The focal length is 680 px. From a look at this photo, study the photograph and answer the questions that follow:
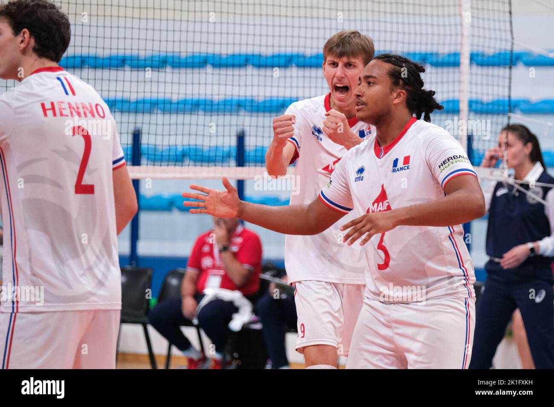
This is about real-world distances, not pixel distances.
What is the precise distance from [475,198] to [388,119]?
2.66 ft

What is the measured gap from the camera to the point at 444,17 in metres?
11.1

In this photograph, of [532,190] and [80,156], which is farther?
[532,190]

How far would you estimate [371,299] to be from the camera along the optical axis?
3693mm

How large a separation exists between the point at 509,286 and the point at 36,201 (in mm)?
4403

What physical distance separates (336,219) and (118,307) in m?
1.42

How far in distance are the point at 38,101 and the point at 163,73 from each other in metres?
9.11

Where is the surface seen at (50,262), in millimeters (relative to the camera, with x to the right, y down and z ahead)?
(-993, 261, 2992)

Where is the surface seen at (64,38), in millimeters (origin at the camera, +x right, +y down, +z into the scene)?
(-1027, -797, 3293)

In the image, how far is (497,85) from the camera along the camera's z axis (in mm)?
10445

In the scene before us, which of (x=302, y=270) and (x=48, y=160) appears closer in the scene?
(x=48, y=160)

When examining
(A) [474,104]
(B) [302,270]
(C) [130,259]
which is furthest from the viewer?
(A) [474,104]

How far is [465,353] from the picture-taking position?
3.45m

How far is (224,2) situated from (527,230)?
231 inches

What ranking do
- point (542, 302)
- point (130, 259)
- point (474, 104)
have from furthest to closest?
point (474, 104), point (130, 259), point (542, 302)

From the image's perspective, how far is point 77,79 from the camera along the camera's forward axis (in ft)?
10.6

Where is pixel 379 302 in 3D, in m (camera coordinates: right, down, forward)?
(0.55, 0.53, 3.62)

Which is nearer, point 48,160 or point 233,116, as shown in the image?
point 48,160

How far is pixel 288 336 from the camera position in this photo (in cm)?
809

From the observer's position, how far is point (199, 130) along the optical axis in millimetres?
10766

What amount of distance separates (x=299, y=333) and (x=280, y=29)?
787 centimetres

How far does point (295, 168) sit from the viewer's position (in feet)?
16.0

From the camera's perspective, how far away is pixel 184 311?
7.09 m
